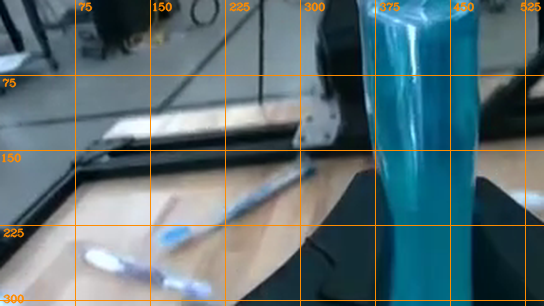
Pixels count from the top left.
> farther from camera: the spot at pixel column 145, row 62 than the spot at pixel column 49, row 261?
Yes
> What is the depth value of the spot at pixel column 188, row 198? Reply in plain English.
The picture puts the spot at pixel column 188, row 198 at a depth of 0.639 m.
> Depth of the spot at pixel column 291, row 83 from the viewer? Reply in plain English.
The spot at pixel column 291, row 83 has a depth from the camera of 3.186 m.
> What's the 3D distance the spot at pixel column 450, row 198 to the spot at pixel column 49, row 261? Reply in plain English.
The direct distance between the spot at pixel column 450, row 198 and the spot at pixel column 49, row 261 works out to 0.578 m.
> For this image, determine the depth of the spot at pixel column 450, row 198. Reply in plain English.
Measured from the camera, the spot at pixel column 450, row 198 is 0.085 m away.
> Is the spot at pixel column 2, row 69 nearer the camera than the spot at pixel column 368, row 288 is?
No
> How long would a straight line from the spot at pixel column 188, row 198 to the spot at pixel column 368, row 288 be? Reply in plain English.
The spot at pixel column 188, row 198 and the spot at pixel column 368, row 288 are 0.585 m apart.
